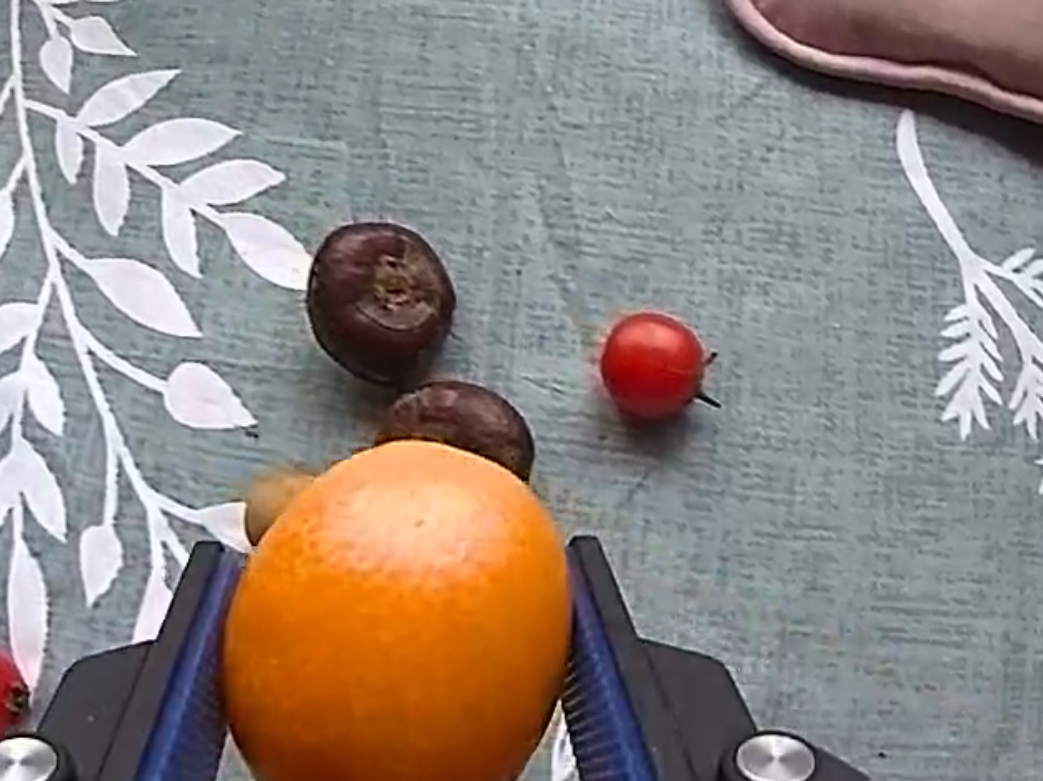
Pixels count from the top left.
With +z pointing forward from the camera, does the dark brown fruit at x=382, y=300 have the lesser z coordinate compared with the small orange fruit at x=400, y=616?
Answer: no
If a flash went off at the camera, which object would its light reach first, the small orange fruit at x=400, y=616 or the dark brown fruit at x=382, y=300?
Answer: the small orange fruit
